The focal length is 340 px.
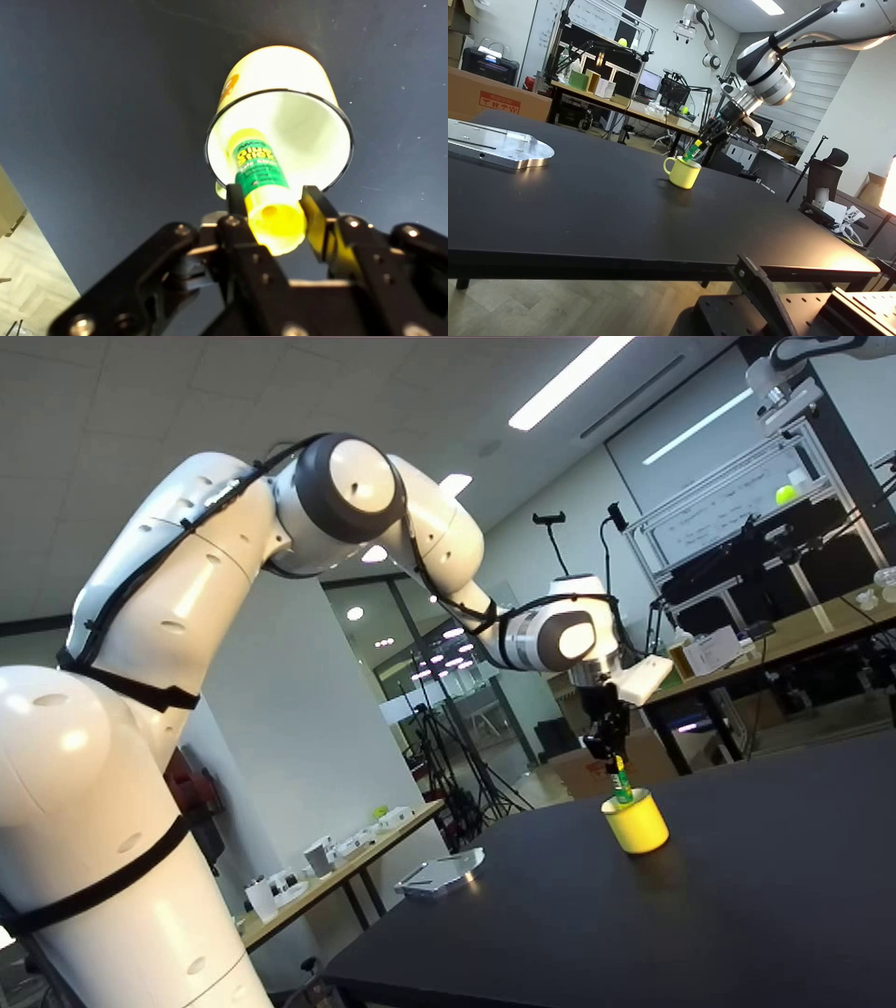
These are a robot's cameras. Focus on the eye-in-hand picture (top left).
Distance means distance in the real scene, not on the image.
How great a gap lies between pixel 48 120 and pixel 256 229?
0.905 ft

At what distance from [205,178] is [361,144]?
0.159 metres

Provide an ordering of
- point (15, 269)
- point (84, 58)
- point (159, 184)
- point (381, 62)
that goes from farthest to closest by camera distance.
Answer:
1. point (15, 269)
2. point (159, 184)
3. point (84, 58)
4. point (381, 62)

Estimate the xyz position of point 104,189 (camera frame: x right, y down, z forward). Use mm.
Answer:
(-140, 24, 398)

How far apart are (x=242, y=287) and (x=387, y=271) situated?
40mm

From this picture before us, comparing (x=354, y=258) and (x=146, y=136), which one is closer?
(x=354, y=258)

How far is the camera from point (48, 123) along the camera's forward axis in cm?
34.7

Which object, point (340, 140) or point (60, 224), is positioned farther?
point (60, 224)

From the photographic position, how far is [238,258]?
0.097 meters

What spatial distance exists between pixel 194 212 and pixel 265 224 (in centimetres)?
24.8

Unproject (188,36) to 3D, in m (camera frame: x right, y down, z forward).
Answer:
(-0.029, -0.106, 0.275)

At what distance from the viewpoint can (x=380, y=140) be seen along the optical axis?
317 mm

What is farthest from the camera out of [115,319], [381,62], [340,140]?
[381,62]

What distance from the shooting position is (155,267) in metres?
0.099

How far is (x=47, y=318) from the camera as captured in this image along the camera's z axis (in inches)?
94.80

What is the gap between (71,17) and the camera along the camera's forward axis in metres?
0.275

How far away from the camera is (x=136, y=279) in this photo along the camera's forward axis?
0.308 feet

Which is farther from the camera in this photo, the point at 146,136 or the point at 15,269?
the point at 15,269

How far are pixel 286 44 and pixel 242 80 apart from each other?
6.5 centimetres

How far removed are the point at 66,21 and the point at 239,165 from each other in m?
0.199

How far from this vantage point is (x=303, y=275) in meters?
0.459

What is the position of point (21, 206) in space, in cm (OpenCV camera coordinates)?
(-101.4, 19.5, 167.9)

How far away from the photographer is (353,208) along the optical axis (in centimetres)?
37.4
